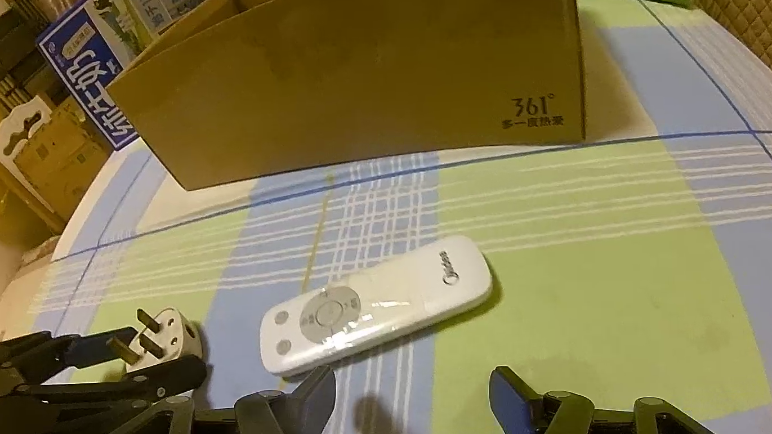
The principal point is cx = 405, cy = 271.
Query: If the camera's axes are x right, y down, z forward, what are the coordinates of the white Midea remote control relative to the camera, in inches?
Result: [0.1, 0.2, 7.4]
